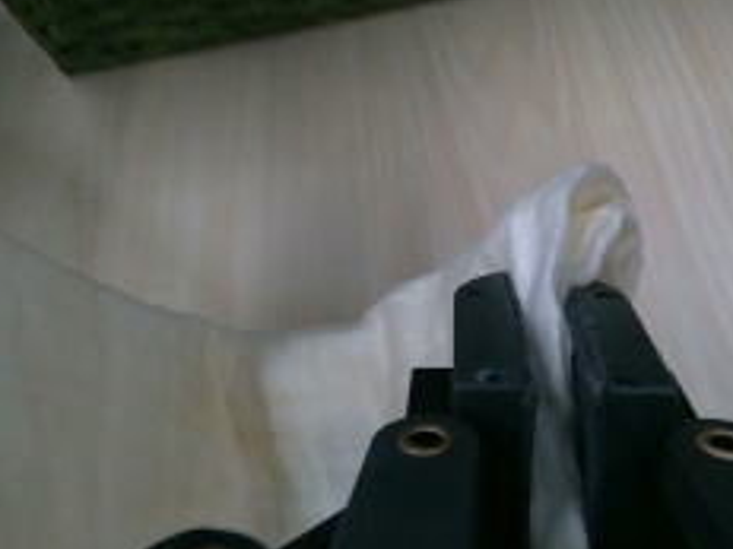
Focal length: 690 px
**Question:** Is the point at column 414, row 445 less than 0.14 m away from where the picture was taken? Answer yes or no.
**Answer:** Yes.

**Question:** Estimate depth: the point at column 306, row 201. Round it.
**Answer:** 0.25 m.

**Question:** Give me the difference in range between the point at column 172, row 30 and the point at column 388, row 201, the first being farther. Round it.
**Answer:** 0.06 m.

**Question:** How far back from the lens is the point at column 52, row 242? Round it.
**Answer:** 0.27 m.

